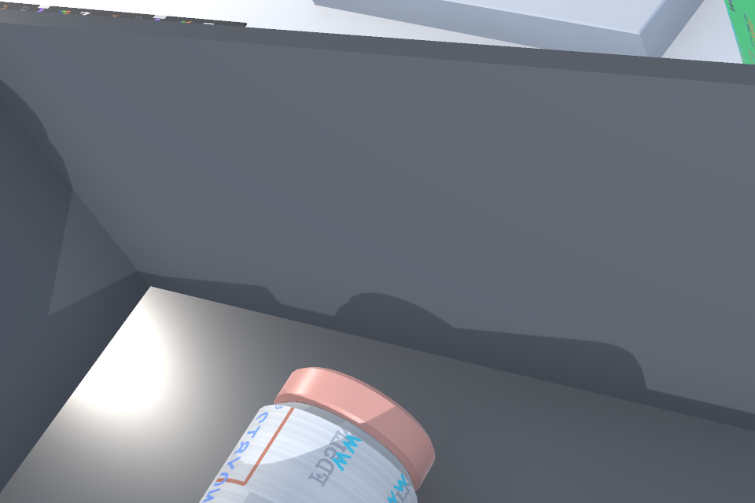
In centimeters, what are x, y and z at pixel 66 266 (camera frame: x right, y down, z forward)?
(-13.6, 0.7, 61.3)

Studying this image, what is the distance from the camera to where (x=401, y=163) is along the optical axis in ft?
1.491

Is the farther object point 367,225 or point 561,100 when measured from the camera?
point 367,225

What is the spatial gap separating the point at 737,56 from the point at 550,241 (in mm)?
202

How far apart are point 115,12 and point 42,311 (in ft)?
0.851

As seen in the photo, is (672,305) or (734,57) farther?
(734,57)

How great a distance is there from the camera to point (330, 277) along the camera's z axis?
1.800 ft

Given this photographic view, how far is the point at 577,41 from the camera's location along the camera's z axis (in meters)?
0.636

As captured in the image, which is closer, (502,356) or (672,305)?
(672,305)

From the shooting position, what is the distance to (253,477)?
0.462 metres

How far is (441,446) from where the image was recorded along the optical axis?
52.4cm

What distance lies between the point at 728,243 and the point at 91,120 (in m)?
0.262

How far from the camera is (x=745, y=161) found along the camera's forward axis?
36.6 centimetres

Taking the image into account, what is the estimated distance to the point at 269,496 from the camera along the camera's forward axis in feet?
1.496

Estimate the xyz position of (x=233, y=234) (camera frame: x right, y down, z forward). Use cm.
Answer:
(-5.8, -0.7, 56.3)

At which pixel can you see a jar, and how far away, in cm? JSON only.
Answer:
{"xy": [326, 447], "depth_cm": 46.4}

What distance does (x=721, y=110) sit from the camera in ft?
1.166

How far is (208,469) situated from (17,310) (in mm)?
110
